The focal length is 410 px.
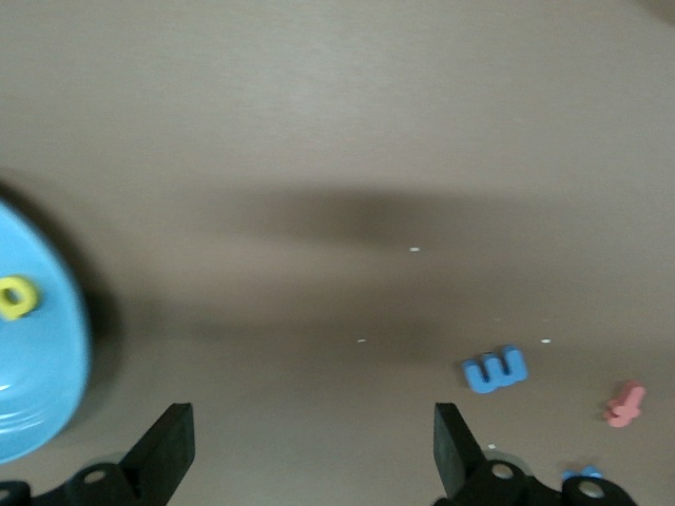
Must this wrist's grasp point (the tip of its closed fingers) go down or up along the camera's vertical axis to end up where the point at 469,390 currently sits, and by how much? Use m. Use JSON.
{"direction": "down", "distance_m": 0.028}

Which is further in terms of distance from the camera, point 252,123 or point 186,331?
point 186,331

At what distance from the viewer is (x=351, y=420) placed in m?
0.281

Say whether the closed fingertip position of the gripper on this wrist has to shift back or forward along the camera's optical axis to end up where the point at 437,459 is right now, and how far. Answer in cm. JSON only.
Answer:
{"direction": "back", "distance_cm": 2.1}

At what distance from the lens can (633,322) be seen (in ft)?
0.857

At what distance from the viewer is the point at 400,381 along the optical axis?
272 millimetres

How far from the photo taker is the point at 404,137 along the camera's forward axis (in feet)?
0.749

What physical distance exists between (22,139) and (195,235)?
0.354 feet

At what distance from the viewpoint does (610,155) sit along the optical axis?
0.231 meters

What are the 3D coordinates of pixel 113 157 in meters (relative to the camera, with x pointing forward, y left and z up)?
(0.231, 0.129, 0.057)

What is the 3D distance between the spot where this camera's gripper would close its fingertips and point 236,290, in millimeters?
113

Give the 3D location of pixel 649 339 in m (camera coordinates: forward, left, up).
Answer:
(0.265, -0.202, -0.054)

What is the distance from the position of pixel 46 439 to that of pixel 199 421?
8.9 centimetres

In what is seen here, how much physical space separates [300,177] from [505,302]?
14.9cm

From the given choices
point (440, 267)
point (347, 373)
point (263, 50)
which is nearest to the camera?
point (263, 50)

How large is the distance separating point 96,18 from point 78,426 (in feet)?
0.845

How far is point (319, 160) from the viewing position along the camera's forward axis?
23.2cm

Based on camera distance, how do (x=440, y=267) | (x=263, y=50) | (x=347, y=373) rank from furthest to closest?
(x=347, y=373) → (x=440, y=267) → (x=263, y=50)

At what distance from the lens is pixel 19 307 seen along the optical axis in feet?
0.789

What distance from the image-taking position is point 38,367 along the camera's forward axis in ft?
0.837

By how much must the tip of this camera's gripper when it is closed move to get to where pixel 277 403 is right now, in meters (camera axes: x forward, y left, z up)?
(0.113, 0.032, -0.037)

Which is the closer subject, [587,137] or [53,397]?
[587,137]

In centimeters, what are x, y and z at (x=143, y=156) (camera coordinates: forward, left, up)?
(23.1, 11.2, 5.8)

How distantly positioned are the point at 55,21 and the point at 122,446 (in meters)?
0.267

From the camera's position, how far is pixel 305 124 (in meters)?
0.226

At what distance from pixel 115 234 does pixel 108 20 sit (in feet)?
0.378

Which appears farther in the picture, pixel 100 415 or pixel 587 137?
pixel 100 415
